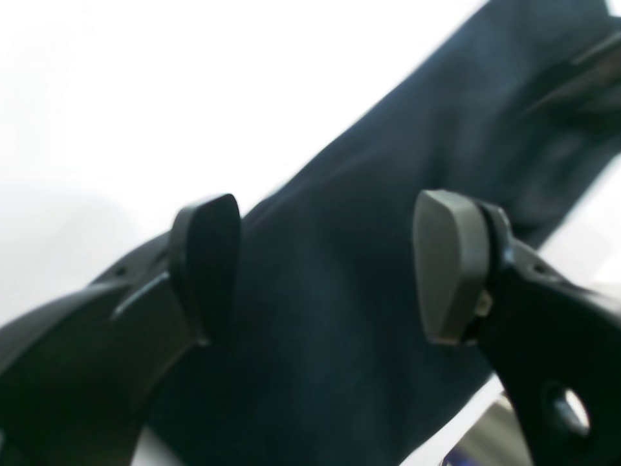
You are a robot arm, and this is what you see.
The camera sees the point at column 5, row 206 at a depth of 19.4 centimetres.
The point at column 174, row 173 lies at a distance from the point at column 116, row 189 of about 3.1 centimetres.
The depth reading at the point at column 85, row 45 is 20.3 centimetres.
